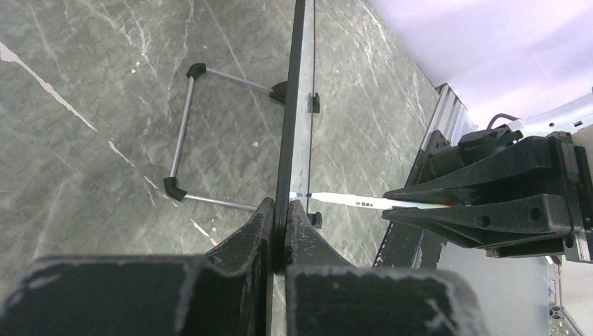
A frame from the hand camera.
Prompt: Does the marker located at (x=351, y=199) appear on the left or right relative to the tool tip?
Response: That's right.

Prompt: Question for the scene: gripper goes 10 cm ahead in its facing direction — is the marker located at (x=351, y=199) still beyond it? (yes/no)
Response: No

